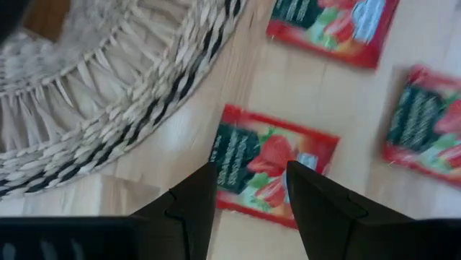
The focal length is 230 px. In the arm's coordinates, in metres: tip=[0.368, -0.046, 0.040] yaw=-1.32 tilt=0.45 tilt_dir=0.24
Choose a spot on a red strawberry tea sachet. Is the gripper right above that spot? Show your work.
Red strawberry tea sachet: at (423, 139)
Where the gripper would land: (247, 168)
Error right in the picture ≈ 0.113 m
Error up in the picture ≈ 0.019 m
Picture right, in the arm's axes = (cos(yaw), sin(yaw)) = (cos(-1.32), sin(-1.32)) = (0.248, -0.969)
Picture up, in the arm's axes = (-sin(yaw), cos(yaw)) = (0.969, 0.248)
Move = error right * picture right + error up * picture up = 0.113 * (0.248, -0.969) + 0.019 * (0.969, 0.248) = (0.046, -0.105) m
New position = tip + move = (0.368, -0.046) + (0.046, -0.105) = (0.414, -0.151) m
Length of the move = sqrt(0.046^2 + (-0.105)^2) = 0.115 m
Lined up (within 0.02 m)? 0.115 >= 0.02, so no
